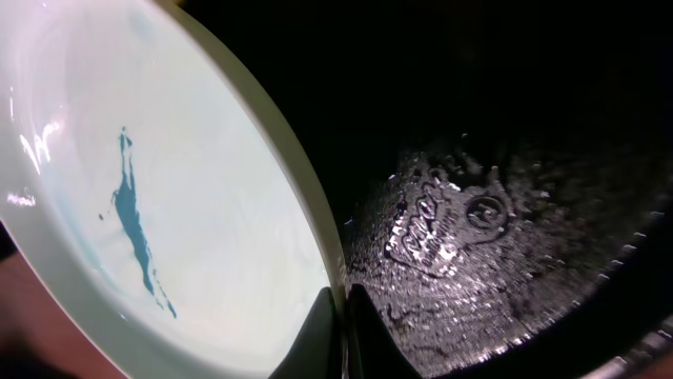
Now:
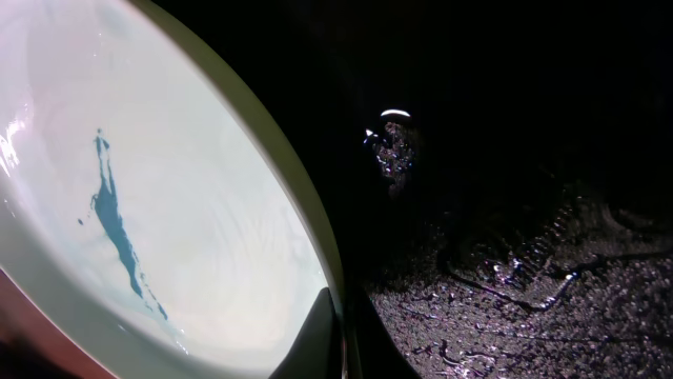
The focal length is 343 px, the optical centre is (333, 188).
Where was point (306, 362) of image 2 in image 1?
on the gripper
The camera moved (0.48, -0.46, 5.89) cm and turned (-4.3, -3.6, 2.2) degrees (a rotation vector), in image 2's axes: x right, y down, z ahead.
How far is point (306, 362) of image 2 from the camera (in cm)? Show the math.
Match in image 1: it moves with the camera, so can't triangulate
Depth by eye ≈ 5.8 cm
